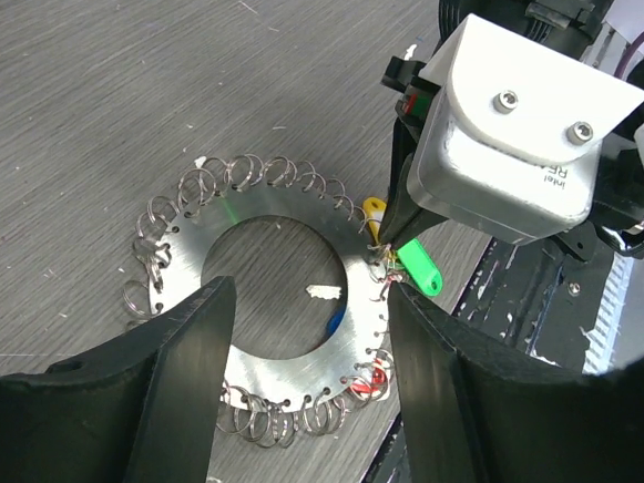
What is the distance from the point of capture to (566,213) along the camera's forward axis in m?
0.102

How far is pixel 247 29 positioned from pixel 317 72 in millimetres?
63

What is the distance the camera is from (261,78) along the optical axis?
0.318 metres

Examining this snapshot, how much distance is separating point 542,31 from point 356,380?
0.196 m

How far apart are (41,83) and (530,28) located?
26.1 centimetres

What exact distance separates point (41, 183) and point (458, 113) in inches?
8.79

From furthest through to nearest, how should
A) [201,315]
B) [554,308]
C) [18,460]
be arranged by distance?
[554,308] > [201,315] > [18,460]

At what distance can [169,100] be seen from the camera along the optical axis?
0.280 metres

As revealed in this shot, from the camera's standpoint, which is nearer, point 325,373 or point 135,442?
point 135,442

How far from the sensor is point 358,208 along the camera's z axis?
0.996 feet

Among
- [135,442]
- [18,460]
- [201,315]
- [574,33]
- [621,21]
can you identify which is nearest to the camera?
[18,460]

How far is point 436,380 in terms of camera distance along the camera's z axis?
3.54 inches

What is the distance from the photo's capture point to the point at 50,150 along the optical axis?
239 mm

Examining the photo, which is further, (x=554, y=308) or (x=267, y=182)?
(x=554, y=308)

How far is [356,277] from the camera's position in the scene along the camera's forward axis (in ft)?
0.915

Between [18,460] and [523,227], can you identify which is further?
[523,227]

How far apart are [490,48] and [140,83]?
24.0 centimetres

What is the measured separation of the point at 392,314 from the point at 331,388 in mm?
125

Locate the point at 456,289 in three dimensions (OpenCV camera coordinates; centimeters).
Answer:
(9.5, 3.4, 31.1)

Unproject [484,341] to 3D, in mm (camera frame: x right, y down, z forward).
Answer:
(34, 21, 90)

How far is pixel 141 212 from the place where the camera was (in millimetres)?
246

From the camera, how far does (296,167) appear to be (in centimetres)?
29.8

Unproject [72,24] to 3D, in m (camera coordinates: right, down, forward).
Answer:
(-0.162, -0.141, 0.275)
